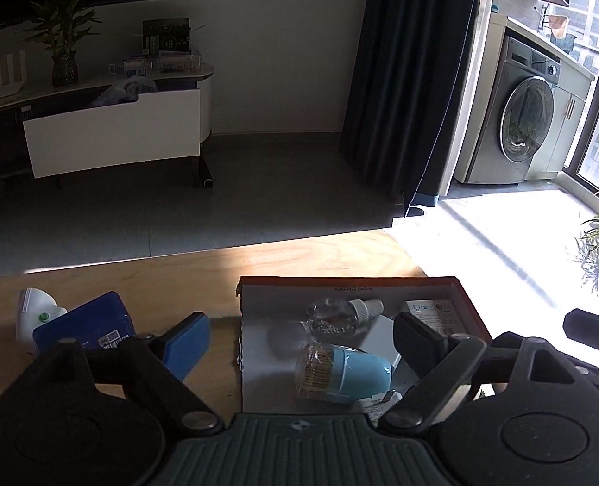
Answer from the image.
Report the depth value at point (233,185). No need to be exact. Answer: 135 cm
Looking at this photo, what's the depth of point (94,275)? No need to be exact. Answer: 35 cm
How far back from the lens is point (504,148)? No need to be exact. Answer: 155 cm
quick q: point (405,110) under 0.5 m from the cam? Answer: no
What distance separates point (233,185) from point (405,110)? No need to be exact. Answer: 75 cm
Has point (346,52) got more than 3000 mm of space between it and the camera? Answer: no
